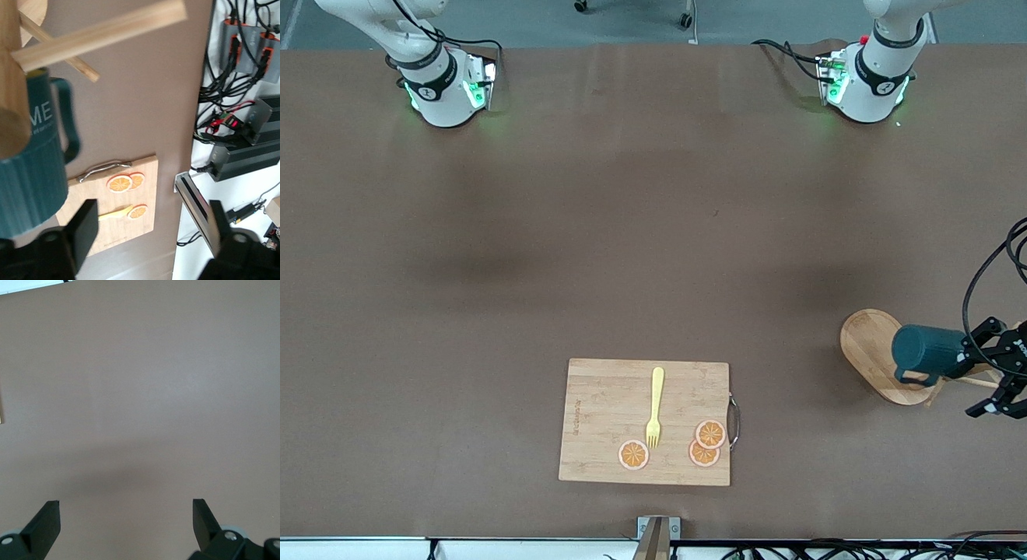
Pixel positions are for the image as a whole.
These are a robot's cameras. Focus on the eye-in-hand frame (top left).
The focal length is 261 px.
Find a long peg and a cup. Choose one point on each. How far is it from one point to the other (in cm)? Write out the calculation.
Long peg: pixel (100, 33), depth: about 11.2 cm
Cup: pixel (6, 179), depth: about 14.6 cm
Gap across the image: about 9.5 cm
Depth gap = 14.6 - 11.2 = 3.4 cm
Total distance = sqrt(gap across the image^2 + depth gap^2) = sqrt(9.5^2 + 3.4^2) = 10.1 cm
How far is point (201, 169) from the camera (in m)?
0.716
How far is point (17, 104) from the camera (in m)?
0.091
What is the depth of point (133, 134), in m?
0.531
